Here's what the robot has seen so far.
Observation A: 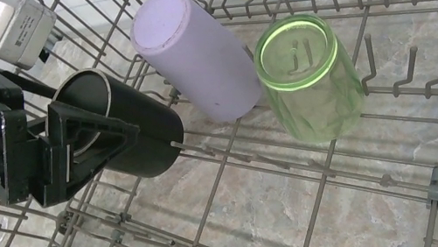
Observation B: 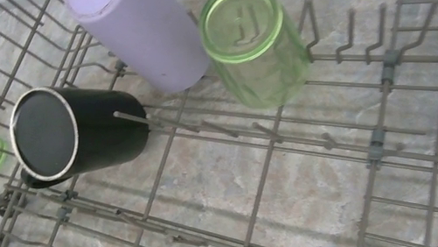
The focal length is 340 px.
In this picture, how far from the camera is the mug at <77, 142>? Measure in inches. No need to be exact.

11

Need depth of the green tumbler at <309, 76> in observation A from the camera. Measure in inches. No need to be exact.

10

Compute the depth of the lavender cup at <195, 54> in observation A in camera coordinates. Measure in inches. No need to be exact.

11

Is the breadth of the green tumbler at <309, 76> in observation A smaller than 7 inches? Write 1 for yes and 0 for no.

1

